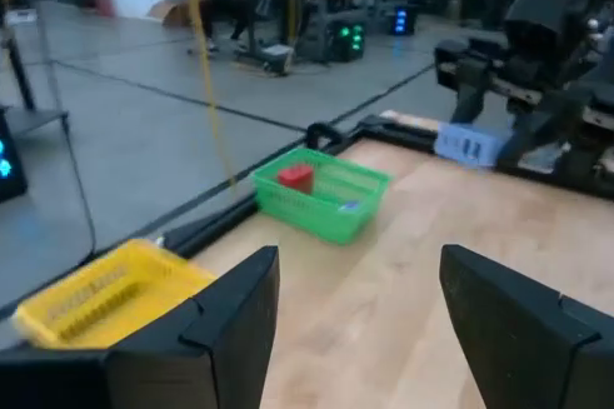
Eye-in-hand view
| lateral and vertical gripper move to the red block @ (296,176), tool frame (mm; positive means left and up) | (42, -107) |
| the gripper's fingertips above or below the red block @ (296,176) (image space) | below |
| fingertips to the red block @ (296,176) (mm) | 410 |
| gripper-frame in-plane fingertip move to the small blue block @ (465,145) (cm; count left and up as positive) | (-11.0, -2.7) |
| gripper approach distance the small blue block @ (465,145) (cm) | 23.4 |
